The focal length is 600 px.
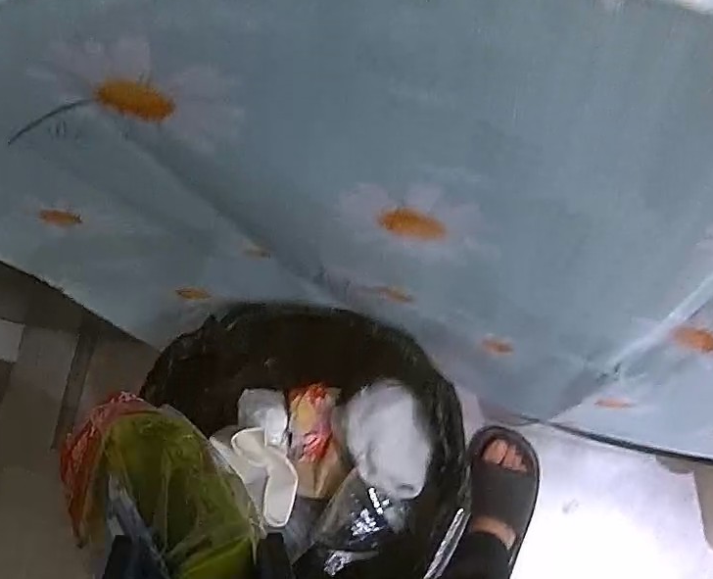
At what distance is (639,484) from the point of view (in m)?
0.848

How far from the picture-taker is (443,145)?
0.493 ft

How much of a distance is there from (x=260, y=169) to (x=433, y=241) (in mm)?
66

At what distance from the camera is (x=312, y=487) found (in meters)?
0.468

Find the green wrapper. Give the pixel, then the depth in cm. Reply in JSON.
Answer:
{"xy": [174, 503], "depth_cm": 11.1}

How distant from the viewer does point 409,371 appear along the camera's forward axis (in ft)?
1.367

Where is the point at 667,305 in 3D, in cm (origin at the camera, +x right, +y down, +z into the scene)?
(11.7, 0.0, 20.3)

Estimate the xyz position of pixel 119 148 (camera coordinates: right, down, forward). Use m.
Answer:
(-0.075, -0.049, 0.186)

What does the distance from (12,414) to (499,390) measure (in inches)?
36.38

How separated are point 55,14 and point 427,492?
1.221ft

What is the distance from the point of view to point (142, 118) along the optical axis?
6.38 inches

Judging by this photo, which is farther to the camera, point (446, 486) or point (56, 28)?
point (446, 486)

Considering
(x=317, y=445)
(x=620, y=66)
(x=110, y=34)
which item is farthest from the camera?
(x=317, y=445)

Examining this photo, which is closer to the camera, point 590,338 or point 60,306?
point 590,338

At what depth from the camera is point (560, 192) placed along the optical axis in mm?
156

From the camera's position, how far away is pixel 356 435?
1.370 ft

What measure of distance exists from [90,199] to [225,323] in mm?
189

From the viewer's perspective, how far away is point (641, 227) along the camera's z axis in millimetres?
158

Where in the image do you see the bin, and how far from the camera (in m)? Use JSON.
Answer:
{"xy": [434, 386], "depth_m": 0.406}
